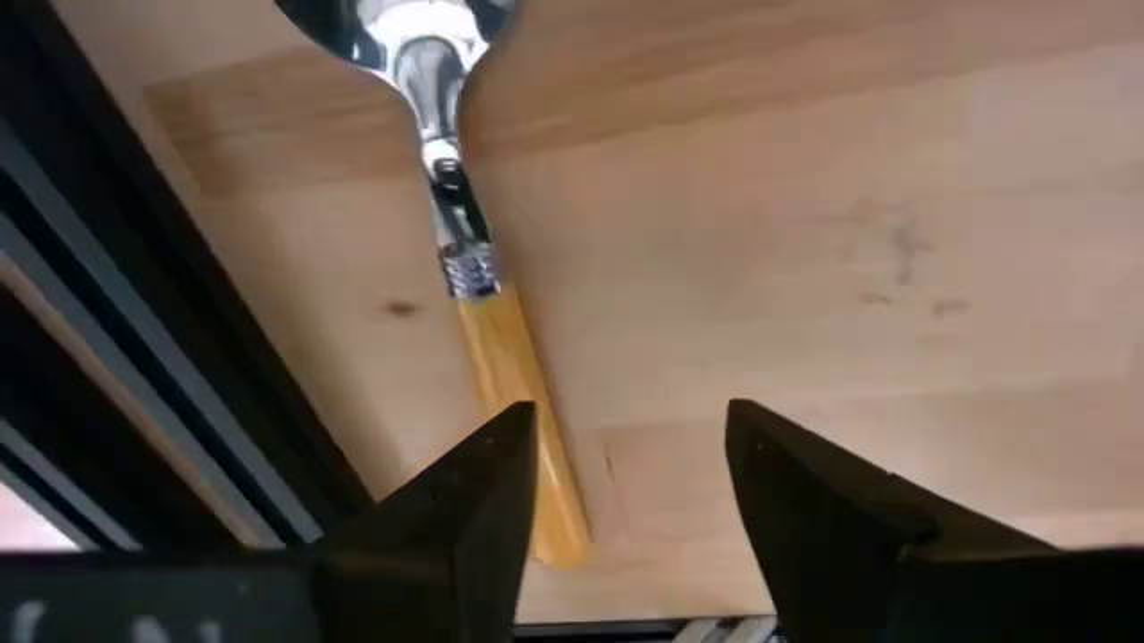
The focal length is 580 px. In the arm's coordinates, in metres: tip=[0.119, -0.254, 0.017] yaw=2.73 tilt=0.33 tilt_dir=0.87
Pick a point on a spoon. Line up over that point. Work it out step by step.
Spoon: pixel (469, 268)
Where the gripper would land: (633, 330)
Offset right in the image ≈ -0.034 m
Offset up in the image ≈ 0.020 m
Image right, in the arm's axes = (cos(yaw), sin(yaw)) = (cos(2.73), sin(2.73)) = (-0.916, 0.400)
Image up, in the arm's axes = (-sin(yaw), cos(yaw)) = (-0.400, -0.916)
Move = offset right × image right + offset up × image up = -0.034 × (-0.916, 0.400) + 0.020 × (-0.400, -0.916) = (0.023, -0.032) m
Goal = tip + move = (0.119, -0.254) + (0.023, -0.032) = (0.142, -0.286) m
Distance to move = √(0.023² + (-0.032)²) = 0.039 m
Already lined up (within 0.02 m)? 0.039 ≥ 0.02, so no
